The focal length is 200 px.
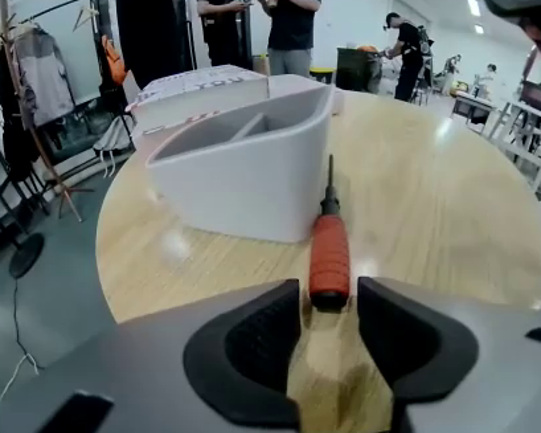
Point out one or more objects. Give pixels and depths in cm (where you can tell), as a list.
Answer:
- red screwdriver (327, 256)
- grey container (237, 183): 10.6 cm

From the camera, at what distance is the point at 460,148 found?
7.37 inches

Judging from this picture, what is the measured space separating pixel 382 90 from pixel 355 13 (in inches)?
57.59

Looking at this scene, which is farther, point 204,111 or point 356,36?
point 356,36

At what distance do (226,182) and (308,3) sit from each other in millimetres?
1631

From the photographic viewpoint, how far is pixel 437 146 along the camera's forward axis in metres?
0.20

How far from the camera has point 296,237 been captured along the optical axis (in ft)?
0.43

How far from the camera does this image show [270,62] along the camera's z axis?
1.40m

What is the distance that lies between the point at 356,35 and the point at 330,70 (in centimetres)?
127.7

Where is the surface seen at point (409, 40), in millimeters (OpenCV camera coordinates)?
(1526, -2102, 1402)

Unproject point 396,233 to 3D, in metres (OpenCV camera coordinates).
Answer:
(0.088, 0.015, 0.123)

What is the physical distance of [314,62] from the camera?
7.699 feet

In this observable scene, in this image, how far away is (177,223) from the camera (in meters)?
0.17

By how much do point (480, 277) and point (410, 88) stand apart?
3011 mm

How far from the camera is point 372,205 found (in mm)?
146

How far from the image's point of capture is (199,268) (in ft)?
0.44

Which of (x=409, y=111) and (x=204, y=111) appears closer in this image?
(x=204, y=111)

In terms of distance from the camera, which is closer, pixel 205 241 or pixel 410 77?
pixel 205 241
